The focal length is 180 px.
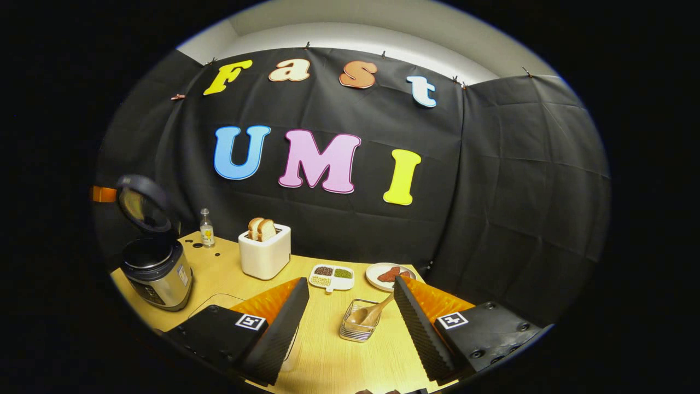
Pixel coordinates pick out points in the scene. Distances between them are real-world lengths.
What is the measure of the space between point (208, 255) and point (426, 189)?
1111mm

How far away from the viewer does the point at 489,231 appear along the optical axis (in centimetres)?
66.1

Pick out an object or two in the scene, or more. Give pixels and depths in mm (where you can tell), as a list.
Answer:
- spoon (372,313): 292 mm
- cooker (156,271)

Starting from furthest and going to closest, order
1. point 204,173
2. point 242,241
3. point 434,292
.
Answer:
point 204,173 > point 242,241 > point 434,292

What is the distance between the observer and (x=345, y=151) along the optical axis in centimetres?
78.2

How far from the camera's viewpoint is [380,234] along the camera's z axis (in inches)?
34.04

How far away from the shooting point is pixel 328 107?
74.3cm

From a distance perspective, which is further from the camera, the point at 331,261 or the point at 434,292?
the point at 331,261

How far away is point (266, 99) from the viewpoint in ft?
2.211

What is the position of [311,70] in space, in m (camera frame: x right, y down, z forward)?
(-0.222, -0.816, 0.692)

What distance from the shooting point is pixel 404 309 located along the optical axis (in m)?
0.102

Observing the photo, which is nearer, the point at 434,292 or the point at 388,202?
the point at 434,292

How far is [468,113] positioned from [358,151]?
86.1 centimetres

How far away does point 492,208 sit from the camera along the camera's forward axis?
0.675 meters

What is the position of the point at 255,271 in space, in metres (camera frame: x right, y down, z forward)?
(-0.314, 0.262, 0.465)

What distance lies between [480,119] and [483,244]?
85.2 cm

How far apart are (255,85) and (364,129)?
2.264ft

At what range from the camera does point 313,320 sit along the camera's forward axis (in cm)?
34.2
